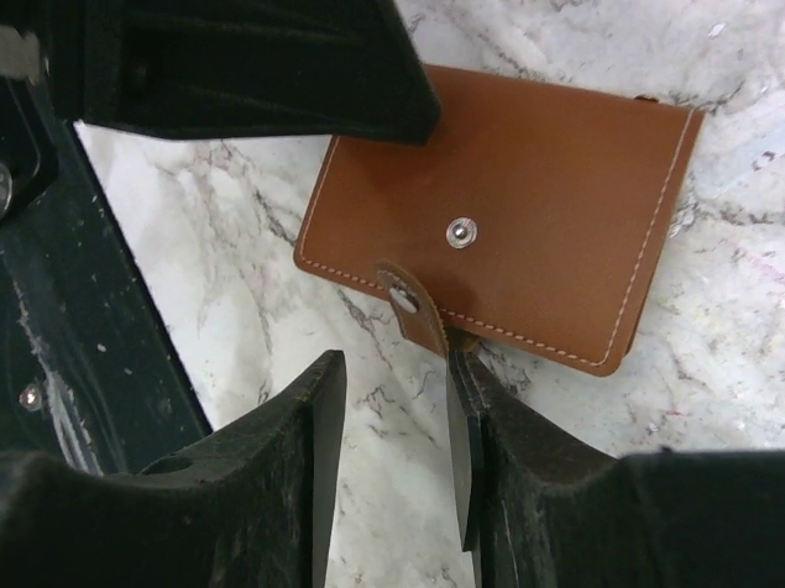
Test item: indicate whether the brown leather card holder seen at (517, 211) is located left or right of the gripper.
=> Right.
How much reach is still needed along the approach axis to get level with the brown leather card holder (m)?
=> Approximately 0.032 m.
Work out how far the metal stud seen at (462, 230) is from the camera's viewpoint. I need it in m.
=> Approximately 0.154 m.
